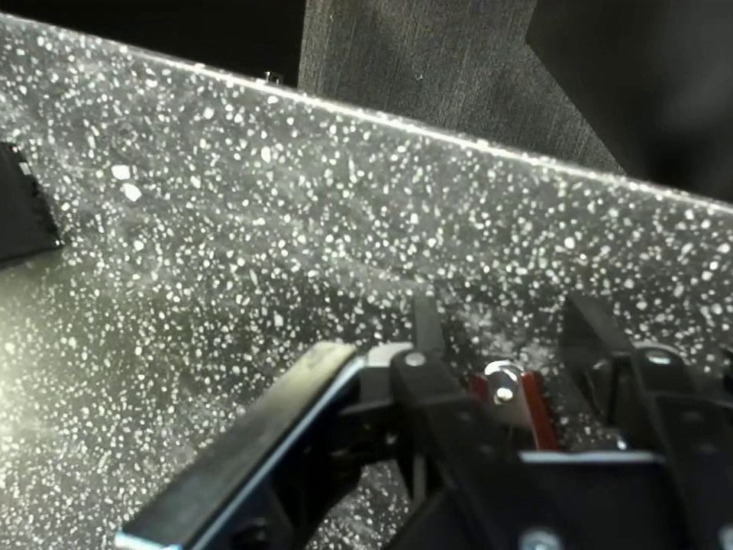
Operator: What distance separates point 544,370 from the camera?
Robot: 6.9 inches.
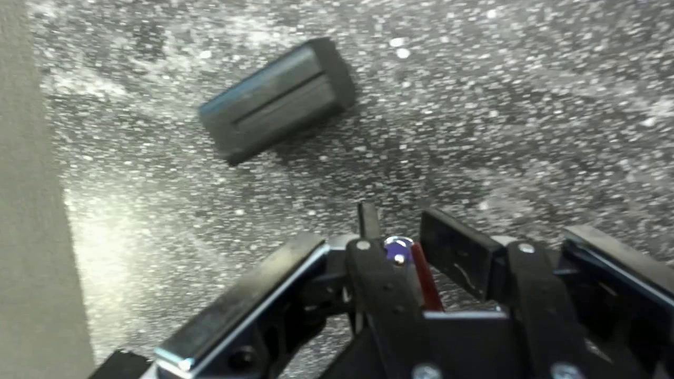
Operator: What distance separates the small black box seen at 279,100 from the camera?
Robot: 8.5 inches.
